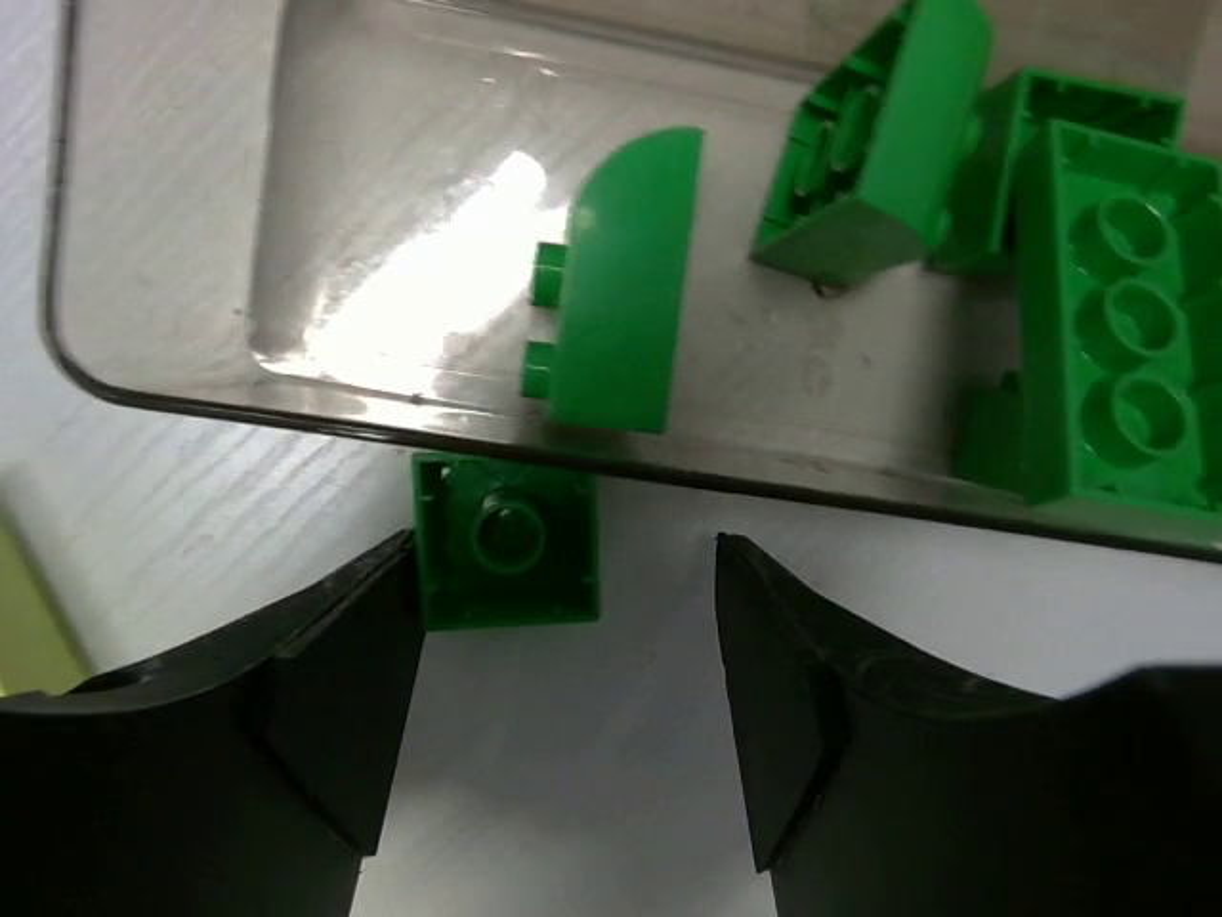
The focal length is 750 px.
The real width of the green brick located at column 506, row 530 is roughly 3.1 centimetres.
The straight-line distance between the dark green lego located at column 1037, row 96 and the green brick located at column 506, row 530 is 11.9 centimetres.
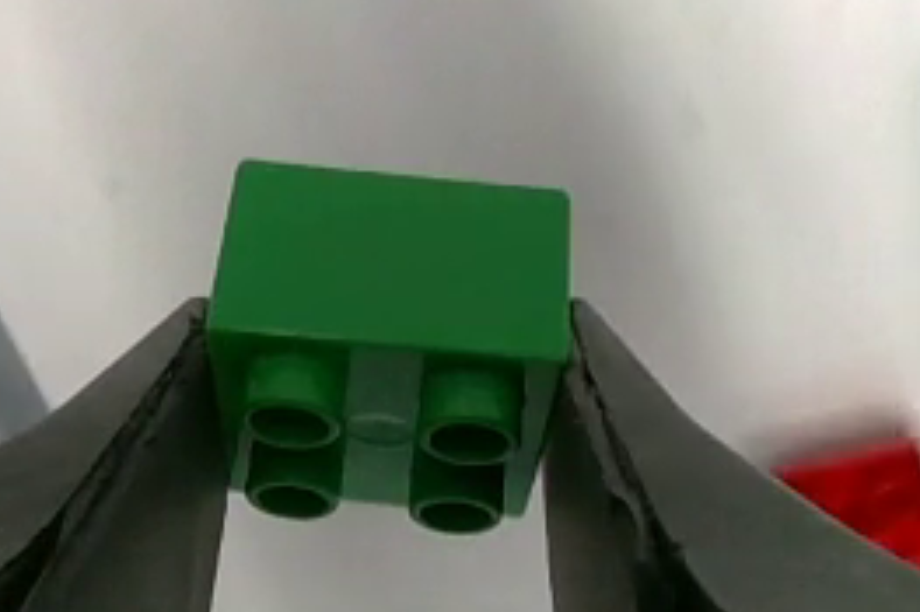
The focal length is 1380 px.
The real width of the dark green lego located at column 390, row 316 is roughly 3.0 centimetres.
